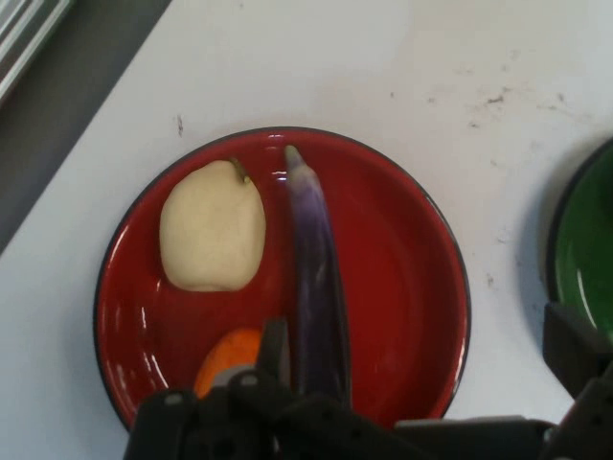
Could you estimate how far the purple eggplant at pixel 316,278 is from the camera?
38.5 cm.

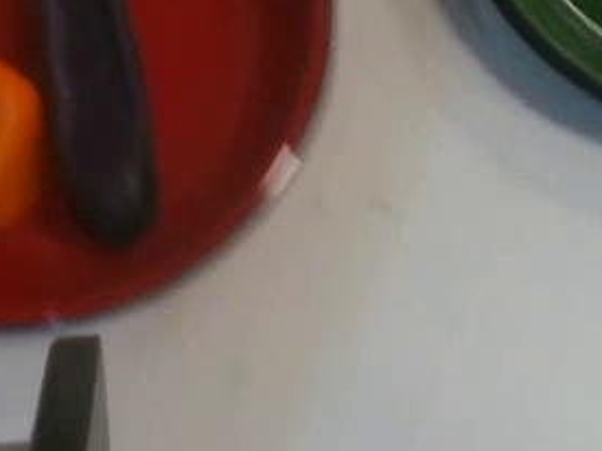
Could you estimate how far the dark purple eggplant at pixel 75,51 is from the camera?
48.7 cm.

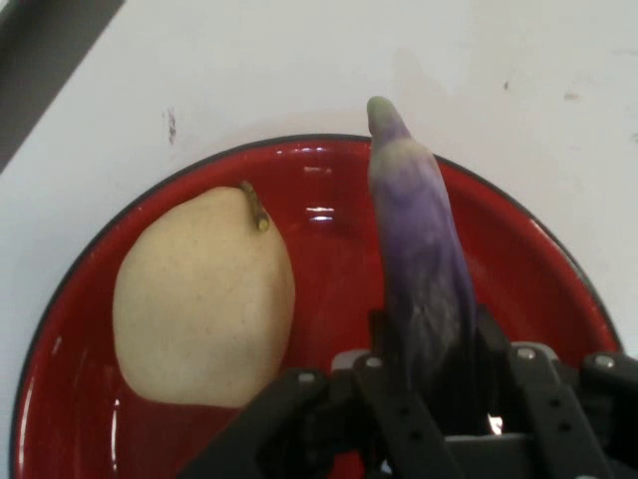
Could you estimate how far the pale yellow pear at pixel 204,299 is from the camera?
21.7 cm.

